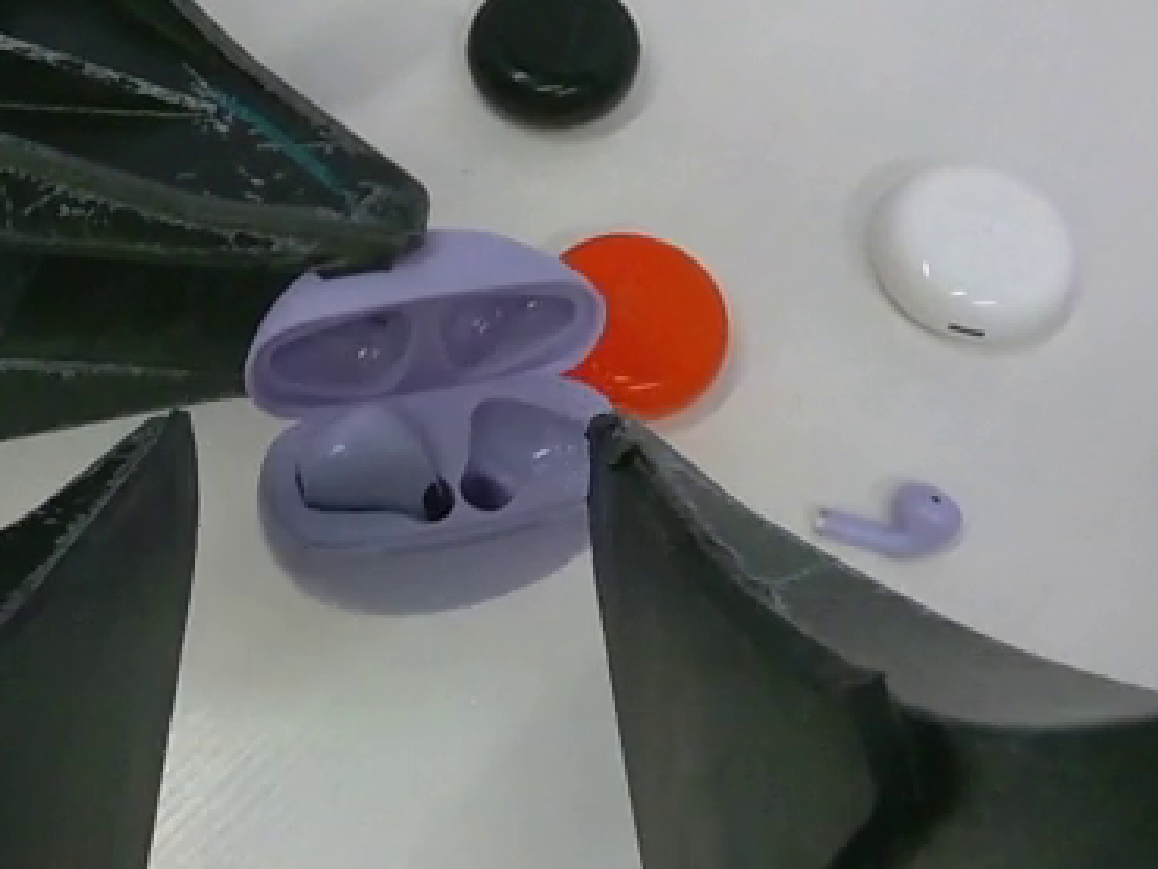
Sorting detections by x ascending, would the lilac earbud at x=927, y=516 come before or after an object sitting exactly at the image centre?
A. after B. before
A
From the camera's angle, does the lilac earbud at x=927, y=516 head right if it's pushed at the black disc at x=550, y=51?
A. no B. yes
A
